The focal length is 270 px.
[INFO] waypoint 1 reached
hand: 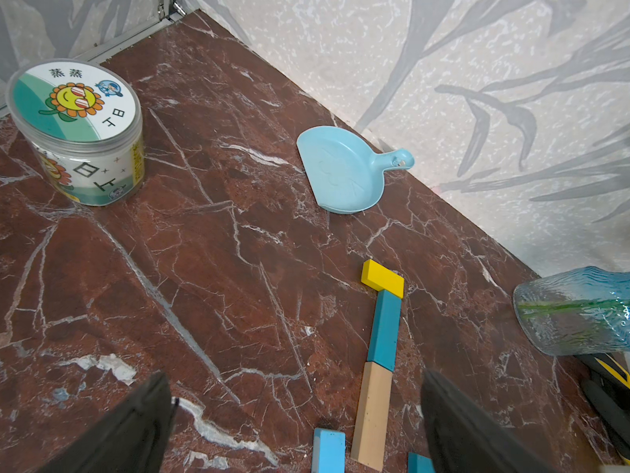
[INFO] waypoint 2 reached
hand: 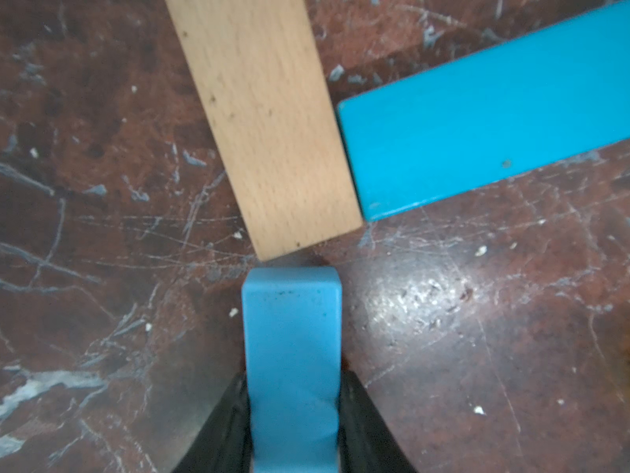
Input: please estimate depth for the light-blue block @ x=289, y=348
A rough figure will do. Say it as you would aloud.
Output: eight centimetres
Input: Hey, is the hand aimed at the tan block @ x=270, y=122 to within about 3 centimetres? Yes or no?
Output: no
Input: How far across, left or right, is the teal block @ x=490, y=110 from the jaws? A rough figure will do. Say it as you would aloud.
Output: five centimetres to the right
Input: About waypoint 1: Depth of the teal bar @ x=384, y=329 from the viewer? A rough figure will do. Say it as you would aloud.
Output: thirty-three centimetres
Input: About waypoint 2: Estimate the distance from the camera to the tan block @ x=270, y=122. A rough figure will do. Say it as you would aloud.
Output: seven centimetres
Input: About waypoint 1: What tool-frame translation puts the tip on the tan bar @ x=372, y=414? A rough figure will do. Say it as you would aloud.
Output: eight centimetres to the right, then twenty centimetres down, then eleven centimetres forward
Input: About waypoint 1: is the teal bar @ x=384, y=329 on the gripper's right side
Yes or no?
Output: yes
